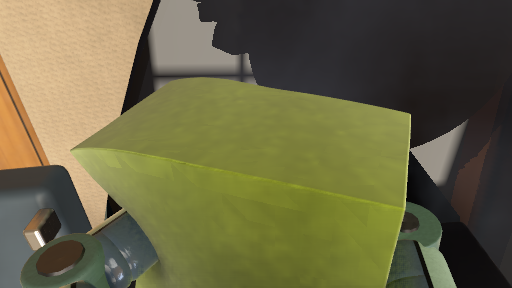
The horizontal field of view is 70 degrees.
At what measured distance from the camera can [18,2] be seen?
2.790ft

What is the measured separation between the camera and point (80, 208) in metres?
0.20

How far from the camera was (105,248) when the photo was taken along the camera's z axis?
63mm

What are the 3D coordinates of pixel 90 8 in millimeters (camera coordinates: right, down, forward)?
(-388, -318, 861)

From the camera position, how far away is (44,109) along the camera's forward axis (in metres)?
0.99

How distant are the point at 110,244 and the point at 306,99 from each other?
1.64 inches

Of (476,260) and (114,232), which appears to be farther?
(476,260)

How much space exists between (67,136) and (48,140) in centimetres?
5.7

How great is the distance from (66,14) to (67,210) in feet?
2.73

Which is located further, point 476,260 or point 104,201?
point 104,201

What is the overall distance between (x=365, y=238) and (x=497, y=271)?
19.5 centimetres

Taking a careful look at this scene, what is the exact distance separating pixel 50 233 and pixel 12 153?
1.09 meters

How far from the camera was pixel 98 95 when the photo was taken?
0.97m

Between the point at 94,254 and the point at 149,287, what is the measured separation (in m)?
0.02

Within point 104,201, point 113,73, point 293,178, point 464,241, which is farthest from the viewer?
point 104,201

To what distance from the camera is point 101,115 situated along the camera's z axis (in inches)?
39.33

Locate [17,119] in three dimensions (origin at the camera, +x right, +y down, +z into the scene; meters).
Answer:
(-0.659, -0.068, 1.015)

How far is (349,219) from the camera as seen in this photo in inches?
1.54

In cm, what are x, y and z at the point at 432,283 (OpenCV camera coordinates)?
(2.4, 1.9, 5.0)

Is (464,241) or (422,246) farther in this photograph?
(464,241)

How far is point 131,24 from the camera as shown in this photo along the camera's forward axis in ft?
2.89

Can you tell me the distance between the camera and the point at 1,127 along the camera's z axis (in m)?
1.03

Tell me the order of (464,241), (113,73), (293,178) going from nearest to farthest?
(293,178), (464,241), (113,73)
